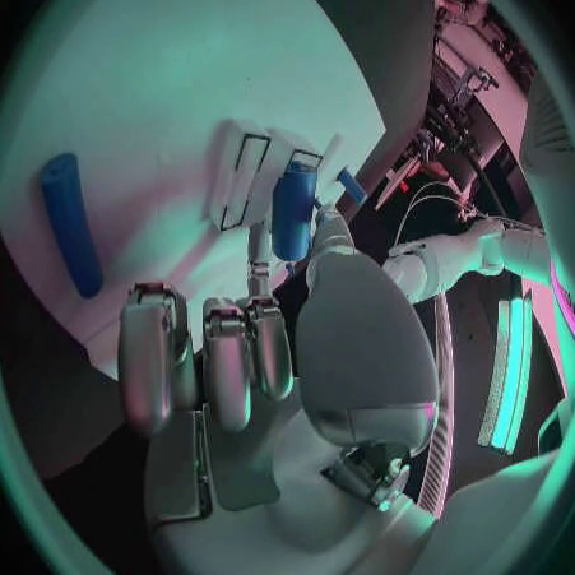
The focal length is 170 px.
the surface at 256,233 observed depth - 13.4 cm
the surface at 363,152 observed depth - 21.7 cm
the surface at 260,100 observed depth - 6.8 cm
